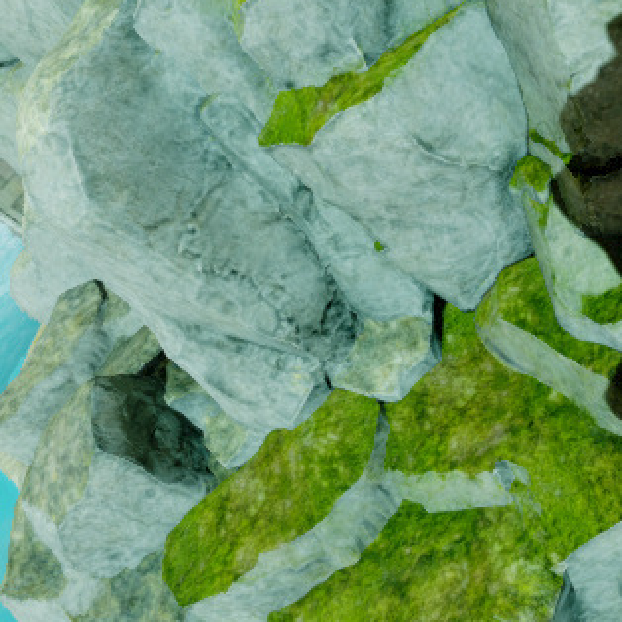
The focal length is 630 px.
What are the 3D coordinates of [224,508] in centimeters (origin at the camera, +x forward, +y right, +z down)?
(852, -102, 237)

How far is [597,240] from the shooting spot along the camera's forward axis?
5589 mm

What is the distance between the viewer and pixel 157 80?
6.80 m

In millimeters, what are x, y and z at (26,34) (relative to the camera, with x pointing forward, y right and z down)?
(9991, -4521, -4471)

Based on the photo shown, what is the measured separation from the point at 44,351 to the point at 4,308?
105 ft

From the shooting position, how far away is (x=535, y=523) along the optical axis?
21.1 feet

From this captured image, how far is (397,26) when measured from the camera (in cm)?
575

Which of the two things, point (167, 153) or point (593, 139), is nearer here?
point (593, 139)

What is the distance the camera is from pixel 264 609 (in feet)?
26.9

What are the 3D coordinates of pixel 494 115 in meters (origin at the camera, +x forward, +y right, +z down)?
(5.72, 1.76, -1.88)

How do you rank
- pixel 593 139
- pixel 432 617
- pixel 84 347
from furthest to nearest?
pixel 84 347 > pixel 432 617 > pixel 593 139

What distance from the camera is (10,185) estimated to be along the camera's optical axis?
15070mm

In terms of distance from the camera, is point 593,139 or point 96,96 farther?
point 96,96

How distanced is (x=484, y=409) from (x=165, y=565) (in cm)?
458

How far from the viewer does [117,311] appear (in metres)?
12.0

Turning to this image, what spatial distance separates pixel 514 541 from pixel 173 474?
4.58 metres

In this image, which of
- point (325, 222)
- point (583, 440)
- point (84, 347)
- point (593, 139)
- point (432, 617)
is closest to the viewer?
point (593, 139)

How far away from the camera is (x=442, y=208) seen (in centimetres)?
642

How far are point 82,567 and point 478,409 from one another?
562cm

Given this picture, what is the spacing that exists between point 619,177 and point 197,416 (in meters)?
6.90

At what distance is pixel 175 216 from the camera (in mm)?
6950

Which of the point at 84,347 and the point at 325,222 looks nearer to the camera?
the point at 325,222

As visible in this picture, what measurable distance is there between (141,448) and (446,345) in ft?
14.0
